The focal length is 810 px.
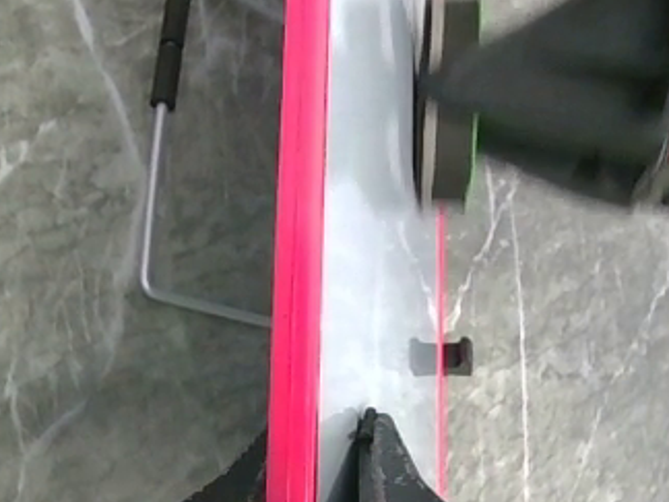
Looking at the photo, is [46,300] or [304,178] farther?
[46,300]

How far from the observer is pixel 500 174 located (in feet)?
1.658

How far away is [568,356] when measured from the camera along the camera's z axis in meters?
0.512

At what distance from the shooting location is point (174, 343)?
32.7 cm

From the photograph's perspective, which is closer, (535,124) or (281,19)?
(535,124)

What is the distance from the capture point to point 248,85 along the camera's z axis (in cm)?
38.7

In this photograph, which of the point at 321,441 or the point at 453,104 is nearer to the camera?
the point at 321,441

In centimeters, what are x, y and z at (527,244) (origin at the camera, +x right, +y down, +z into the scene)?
(12.1, -0.3, 50.7)

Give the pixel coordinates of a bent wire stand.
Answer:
(168,54)

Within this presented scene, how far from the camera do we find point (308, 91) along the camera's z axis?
0.117 m

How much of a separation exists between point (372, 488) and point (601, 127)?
0.618 ft

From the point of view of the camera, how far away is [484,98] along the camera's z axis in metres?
0.269

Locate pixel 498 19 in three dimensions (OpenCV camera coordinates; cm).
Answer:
(10.8, -15.1, 54.5)

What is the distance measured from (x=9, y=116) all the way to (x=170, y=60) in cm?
7.8

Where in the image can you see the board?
(376,248)

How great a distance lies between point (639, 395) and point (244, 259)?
0.338 meters

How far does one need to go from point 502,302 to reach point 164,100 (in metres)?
0.233

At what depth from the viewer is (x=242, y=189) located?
1.210ft

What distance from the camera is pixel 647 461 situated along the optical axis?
1.797 feet
